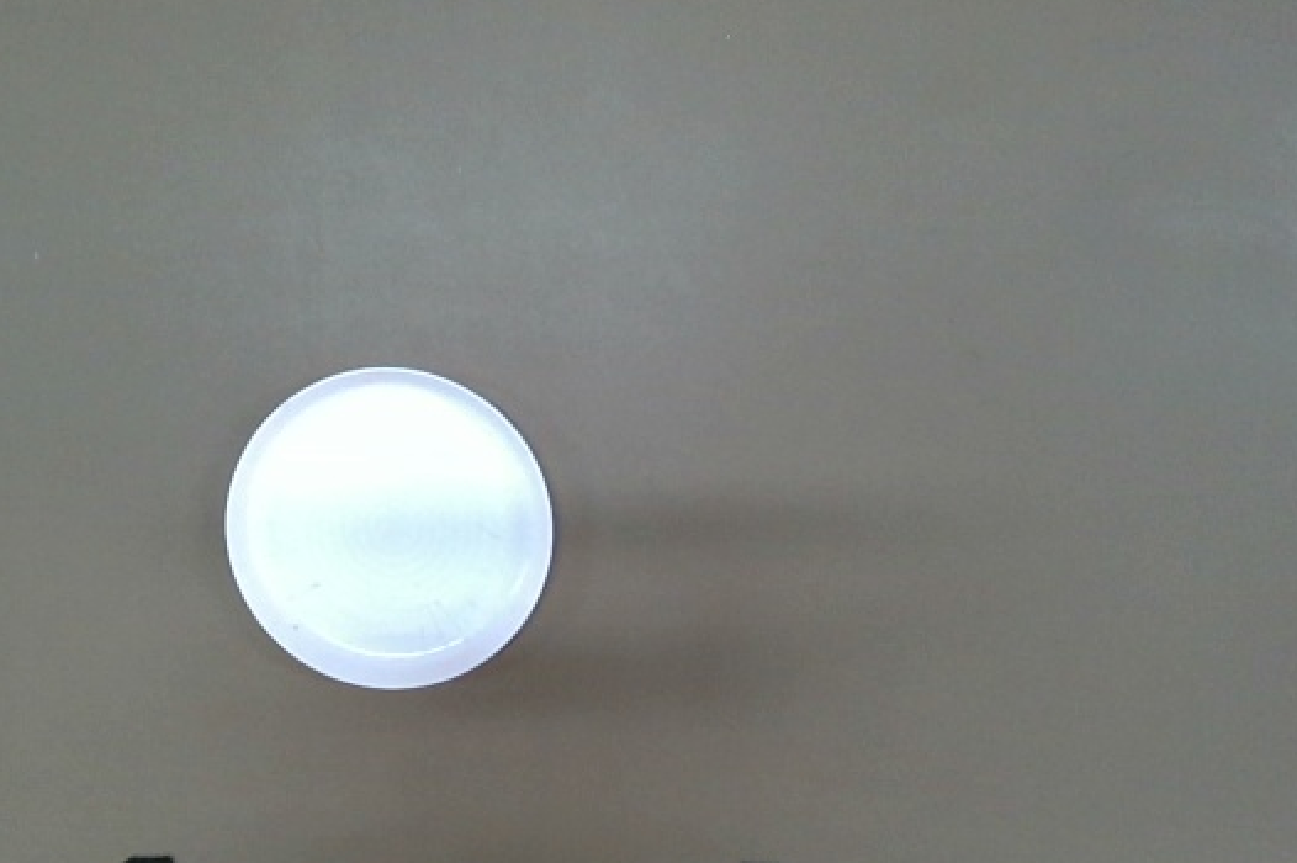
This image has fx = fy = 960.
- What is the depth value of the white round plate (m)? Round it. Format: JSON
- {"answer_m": 0.55}
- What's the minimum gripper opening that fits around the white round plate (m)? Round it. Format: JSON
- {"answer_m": 0.19}
